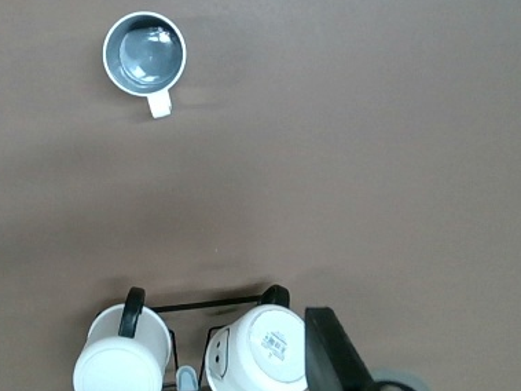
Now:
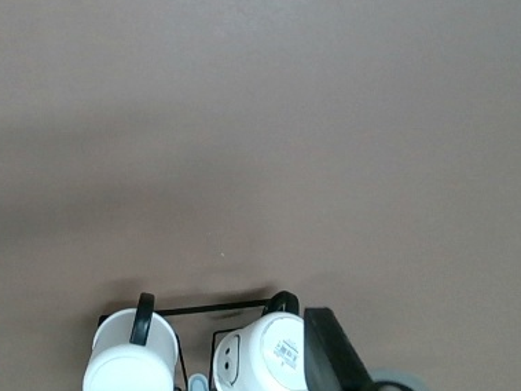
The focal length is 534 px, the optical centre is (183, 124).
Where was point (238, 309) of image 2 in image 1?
[234, 304]
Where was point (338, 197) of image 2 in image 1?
[329, 191]
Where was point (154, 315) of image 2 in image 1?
[145, 310]
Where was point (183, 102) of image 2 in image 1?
[172, 100]
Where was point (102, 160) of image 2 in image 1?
[94, 158]
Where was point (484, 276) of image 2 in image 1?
[481, 268]
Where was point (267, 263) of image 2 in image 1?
[260, 259]
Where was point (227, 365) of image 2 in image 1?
[217, 358]
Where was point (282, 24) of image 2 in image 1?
[267, 20]
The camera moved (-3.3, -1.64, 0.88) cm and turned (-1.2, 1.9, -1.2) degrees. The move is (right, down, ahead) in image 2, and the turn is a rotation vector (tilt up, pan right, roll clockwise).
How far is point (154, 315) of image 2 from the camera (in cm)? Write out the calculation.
Match in image 1: (145, 310)
Lens distortion: small
Corrected for the turn = (145, 310) rotated by (1.2, -1.9, 1.2) degrees = (124, 297)
Disparity in x = 124 - 154 = -30 px
Pixels from centre = 124 - 183 = -59 px
Depth = (focal length · move right - pixels from centre · move ahead) / disparity = (534 · (-3.3) - (-59) · 0.88) / (-30) = (-1762.2 - (-51.92)) / (-30) = -1710.28 / (-30) = 57.0 cm
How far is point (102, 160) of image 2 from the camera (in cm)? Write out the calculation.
Match in image 1: (94, 158)
Lens distortion: small
Corrected for the turn = (94, 158) rotated by (1.2, -1.9, 1.2) degrees = (75, 145)
Disparity in x = 75 - 102 = -27 px
Pixels from centre = 75 - 183 = -108 px
Depth = (focal length · move right - pixels from centre · move ahead) / disparity = (534 · (-3.3) - (-108) · 0.88) / (-27) = (-1762.2 - (-95.04)) / (-27) = -1667.16 / (-27) = 61.7 cm
